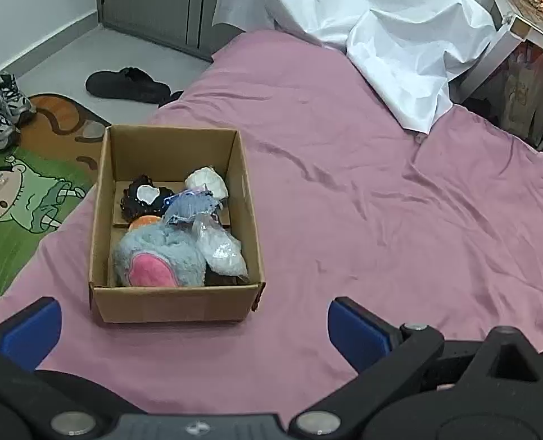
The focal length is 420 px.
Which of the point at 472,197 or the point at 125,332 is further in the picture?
the point at 472,197

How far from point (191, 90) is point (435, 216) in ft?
1.360

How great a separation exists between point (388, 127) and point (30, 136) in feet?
3.249

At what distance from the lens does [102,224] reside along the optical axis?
381 mm

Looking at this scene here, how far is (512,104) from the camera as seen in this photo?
0.975 metres

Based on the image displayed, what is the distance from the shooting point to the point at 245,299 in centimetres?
36.7

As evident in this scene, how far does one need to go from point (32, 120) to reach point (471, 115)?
1.188 m

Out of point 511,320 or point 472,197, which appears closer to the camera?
point 511,320

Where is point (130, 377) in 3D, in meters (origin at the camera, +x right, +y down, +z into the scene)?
(-0.130, 0.154, 0.365)

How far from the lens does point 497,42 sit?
695mm

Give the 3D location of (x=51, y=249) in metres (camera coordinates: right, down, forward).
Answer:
(-0.240, 0.035, 0.417)

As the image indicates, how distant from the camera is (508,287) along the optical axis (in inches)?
18.95

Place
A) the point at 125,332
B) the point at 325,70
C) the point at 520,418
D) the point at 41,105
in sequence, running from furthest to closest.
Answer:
the point at 41,105, the point at 325,70, the point at 125,332, the point at 520,418

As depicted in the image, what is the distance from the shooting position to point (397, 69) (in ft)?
2.585

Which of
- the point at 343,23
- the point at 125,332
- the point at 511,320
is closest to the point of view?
the point at 125,332

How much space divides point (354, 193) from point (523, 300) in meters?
0.280

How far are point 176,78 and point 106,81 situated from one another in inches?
10.24

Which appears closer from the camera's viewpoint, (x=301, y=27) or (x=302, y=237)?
(x=302, y=237)

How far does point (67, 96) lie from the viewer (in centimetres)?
121.8

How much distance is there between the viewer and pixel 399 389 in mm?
75

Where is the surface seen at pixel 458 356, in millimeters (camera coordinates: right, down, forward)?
(46, 33, 90)

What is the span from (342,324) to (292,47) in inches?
28.27

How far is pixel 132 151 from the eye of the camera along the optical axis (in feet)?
1.476
